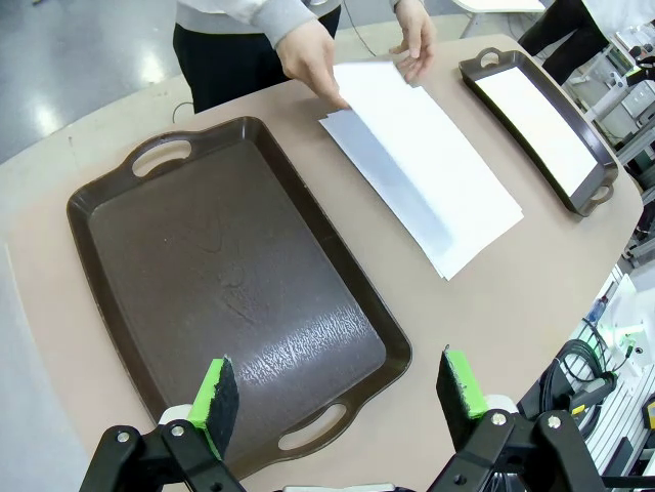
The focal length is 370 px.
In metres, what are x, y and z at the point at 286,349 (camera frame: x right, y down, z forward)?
(-0.044, 0.110, 0.402)

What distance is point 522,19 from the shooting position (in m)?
2.70

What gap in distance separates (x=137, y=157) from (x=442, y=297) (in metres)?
0.44

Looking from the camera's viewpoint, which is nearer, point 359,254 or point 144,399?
point 144,399

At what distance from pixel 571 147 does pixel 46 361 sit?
3.260ft

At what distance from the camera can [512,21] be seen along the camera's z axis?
261.9 centimetres

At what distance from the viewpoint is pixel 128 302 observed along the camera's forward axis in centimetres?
38.2

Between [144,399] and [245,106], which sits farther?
[245,106]

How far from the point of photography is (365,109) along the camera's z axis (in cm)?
56.4

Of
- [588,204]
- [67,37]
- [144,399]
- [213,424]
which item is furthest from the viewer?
[67,37]

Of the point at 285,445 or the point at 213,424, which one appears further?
the point at 285,445

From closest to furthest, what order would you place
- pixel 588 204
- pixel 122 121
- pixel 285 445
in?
pixel 285 445 < pixel 588 204 < pixel 122 121

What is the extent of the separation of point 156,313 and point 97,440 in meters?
0.17

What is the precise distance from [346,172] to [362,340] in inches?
9.10

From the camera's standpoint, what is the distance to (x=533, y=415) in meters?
0.56

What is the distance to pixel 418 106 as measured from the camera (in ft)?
1.95

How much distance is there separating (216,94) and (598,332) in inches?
38.68

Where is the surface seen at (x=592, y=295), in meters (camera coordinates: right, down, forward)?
(0.473, 0.081, 0.536)

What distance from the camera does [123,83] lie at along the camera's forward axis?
151.6 centimetres

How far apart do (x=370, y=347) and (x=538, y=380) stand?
16.38 inches

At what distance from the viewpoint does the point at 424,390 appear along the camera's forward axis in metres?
0.42

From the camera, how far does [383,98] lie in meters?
0.58

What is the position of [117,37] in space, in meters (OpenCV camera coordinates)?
(-1.183, -1.204, 1.621)
